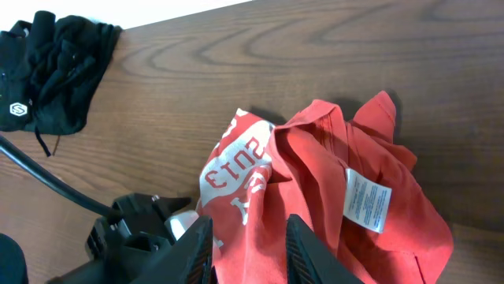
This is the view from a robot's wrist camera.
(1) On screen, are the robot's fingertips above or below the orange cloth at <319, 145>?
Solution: below
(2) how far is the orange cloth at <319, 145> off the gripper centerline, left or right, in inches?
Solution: right 2.2 inches
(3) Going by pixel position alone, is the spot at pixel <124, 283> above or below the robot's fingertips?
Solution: below
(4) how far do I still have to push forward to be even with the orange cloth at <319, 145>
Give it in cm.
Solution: 11.2 centimetres
